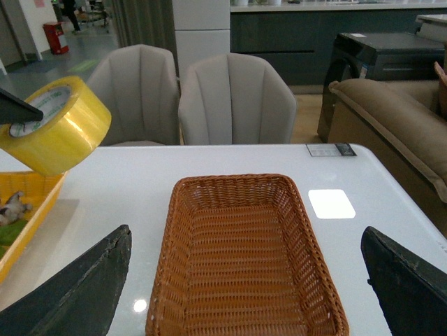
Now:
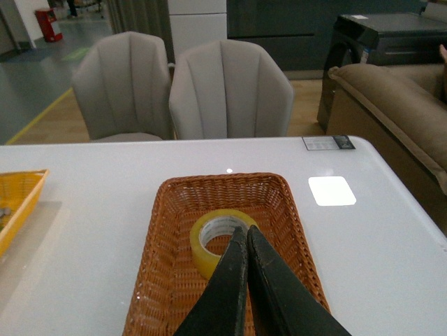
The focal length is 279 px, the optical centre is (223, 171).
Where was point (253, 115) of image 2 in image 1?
[258, 125]
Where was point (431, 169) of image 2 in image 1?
[428, 178]
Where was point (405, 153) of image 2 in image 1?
[403, 163]
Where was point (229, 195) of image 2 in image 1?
[239, 194]
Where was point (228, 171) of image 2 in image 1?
[238, 172]
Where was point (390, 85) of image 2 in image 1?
[388, 98]
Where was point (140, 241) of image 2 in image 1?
[156, 236]
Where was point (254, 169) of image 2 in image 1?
[262, 171]
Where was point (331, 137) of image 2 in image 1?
[333, 145]
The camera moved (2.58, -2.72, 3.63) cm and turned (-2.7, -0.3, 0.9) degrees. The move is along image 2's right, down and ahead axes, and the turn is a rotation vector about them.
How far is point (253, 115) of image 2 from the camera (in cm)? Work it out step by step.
Same point in image 1: (258, 125)
Lens distortion: small
Corrected for the turn = (258, 125) rotated by (2.7, 0.3, -0.9) degrees = (259, 111)
Parallax in x = 259 - 253 = 6 px, too small to triangulate
Estimated depth ~ 113.3 cm
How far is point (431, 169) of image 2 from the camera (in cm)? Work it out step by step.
Same point in image 1: (428, 178)
Lens distortion: small
Corrected for the turn = (428, 178) rotated by (2.7, 0.3, -0.9) degrees = (430, 162)
Parallax in y = 162 - 169 = -7 px, too small to triangulate
Estimated depth ~ 88.7 cm
